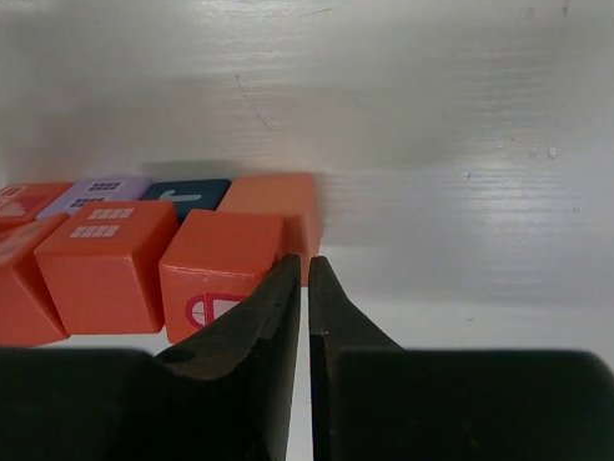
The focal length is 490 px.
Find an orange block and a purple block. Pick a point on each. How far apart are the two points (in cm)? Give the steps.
Orange block: at (100, 262), depth: about 12.9 cm
Purple block: at (116, 188), depth: about 17.5 cm
Gap in the image plane: about 2.6 cm
Depth gap = 17.5 - 12.9 = 4.6 cm
Straight-line distance = sqrt(gap in the image plane^2 + depth gap^2) = sqrt(2.6^2 + 4.6^2) = 5.3 cm
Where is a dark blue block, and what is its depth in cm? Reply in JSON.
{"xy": [189, 195], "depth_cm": 17.0}
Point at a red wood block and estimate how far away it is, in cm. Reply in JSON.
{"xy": [14, 206], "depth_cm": 17.0}
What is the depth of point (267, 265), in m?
0.131
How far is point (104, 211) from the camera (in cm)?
14.6
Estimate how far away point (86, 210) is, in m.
0.148
